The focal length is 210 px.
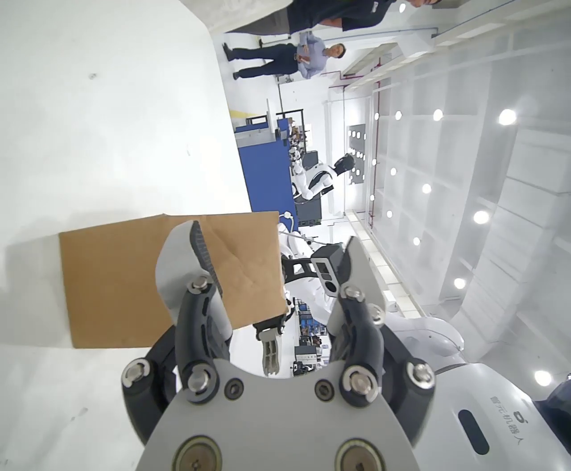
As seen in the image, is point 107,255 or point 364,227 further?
point 364,227

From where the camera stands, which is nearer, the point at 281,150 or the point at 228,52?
the point at 281,150

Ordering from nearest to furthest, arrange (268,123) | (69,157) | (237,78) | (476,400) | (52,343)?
(52,343) → (69,157) → (476,400) → (268,123) → (237,78)

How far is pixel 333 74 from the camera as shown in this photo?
5.92 meters

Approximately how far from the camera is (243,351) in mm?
482

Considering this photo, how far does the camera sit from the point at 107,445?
0.14 metres

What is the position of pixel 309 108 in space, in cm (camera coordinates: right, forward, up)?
(94.4, 624.8, 394.5)

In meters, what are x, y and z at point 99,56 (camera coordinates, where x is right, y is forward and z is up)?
(-0.159, 0.172, 0.165)

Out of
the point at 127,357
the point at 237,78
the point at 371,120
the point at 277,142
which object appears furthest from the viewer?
the point at 371,120

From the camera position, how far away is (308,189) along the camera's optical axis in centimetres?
235.9

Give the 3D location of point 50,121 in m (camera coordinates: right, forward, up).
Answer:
(-0.156, 0.132, 0.082)

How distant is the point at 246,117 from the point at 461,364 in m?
4.14

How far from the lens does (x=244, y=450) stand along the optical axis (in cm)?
4.9

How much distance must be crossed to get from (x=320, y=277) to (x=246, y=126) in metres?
3.06

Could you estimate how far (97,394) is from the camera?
14.6cm

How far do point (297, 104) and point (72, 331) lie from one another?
7387 millimetres

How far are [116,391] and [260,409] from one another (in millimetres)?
183

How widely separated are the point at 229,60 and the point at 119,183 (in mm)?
3870

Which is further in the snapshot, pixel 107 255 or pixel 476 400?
pixel 476 400

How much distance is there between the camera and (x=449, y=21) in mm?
3463

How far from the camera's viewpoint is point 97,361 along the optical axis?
0.15m

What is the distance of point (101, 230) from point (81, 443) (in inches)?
5.75

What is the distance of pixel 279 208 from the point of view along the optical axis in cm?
122.8
